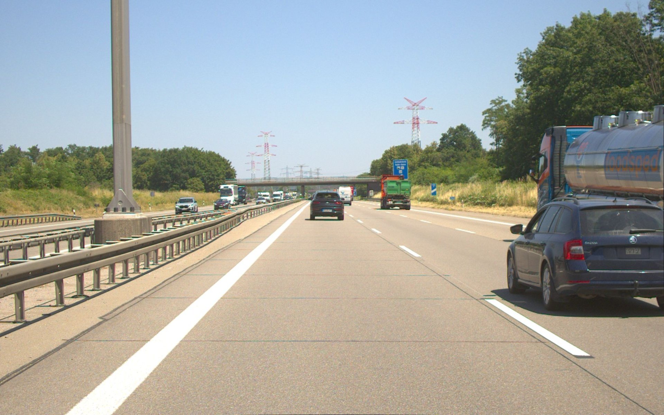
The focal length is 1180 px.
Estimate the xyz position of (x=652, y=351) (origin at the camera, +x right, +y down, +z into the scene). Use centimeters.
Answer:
(315, 144, 1159)

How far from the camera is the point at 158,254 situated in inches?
933

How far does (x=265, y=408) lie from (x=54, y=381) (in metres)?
2.06

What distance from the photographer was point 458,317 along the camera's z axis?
573 inches

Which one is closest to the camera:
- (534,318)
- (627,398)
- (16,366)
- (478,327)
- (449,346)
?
(627,398)

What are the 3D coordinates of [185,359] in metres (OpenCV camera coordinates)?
(-1.32, 1.42, 10.82)

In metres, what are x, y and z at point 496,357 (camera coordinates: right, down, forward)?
(1.57, 1.43, 11.13)

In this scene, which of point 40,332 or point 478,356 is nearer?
point 478,356

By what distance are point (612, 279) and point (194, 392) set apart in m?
5.93

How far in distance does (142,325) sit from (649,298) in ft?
18.7

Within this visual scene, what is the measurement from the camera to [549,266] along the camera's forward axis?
52.2 feet

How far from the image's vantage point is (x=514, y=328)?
535 inches

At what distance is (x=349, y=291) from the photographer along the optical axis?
18406 millimetres

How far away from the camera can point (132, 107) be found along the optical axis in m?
26.9

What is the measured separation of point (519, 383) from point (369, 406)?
5.43ft

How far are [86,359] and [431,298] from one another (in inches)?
292

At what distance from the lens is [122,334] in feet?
41.3

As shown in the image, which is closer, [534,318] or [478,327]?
[478,327]

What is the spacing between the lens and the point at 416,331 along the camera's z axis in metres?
13.1

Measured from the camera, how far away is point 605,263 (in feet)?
43.9

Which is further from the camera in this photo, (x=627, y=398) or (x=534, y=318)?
(x=534, y=318)

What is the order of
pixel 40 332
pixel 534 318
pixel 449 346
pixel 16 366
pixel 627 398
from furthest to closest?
pixel 534 318 → pixel 40 332 → pixel 449 346 → pixel 16 366 → pixel 627 398

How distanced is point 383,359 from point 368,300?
5.96m
